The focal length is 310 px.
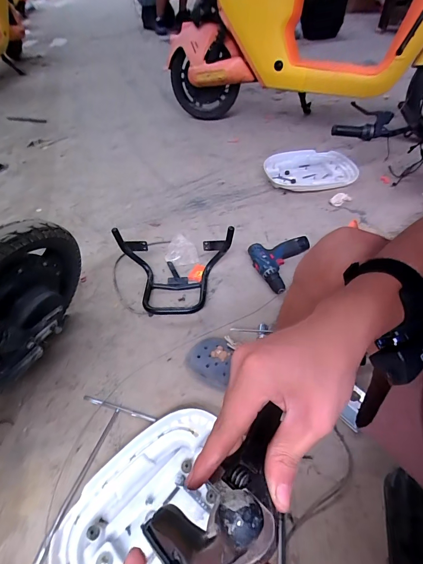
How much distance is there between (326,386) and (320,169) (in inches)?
52.35

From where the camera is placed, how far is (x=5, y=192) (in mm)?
1327

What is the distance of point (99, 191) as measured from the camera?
1296 millimetres

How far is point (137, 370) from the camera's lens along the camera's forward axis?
0.755m

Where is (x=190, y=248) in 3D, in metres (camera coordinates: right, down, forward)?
(-0.067, -0.109, 1.021)

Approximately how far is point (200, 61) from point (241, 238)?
993 millimetres

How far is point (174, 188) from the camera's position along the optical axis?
129.9 centimetres

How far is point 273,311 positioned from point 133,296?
1.319ft

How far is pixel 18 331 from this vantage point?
0.544 meters

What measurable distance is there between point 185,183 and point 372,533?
120.8 cm

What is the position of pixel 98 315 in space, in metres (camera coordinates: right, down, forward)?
(-0.311, 0.091, 0.868)

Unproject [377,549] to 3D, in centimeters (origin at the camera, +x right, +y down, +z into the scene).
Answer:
(27.7, 44.8, 52.7)

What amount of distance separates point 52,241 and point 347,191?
1.056 meters

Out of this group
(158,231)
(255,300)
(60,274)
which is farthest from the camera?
(158,231)

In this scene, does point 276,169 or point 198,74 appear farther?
point 198,74

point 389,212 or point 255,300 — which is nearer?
point 255,300

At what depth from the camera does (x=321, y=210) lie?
116.8 cm

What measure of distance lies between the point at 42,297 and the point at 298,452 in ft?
1.950

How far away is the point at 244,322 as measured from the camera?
32.91 inches

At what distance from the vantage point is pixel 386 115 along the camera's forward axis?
112.4cm

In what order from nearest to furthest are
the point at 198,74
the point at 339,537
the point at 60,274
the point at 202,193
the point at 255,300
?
1. the point at 339,537
2. the point at 60,274
3. the point at 255,300
4. the point at 202,193
5. the point at 198,74

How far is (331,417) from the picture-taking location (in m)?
0.199

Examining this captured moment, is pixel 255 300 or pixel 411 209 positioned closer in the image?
pixel 255 300
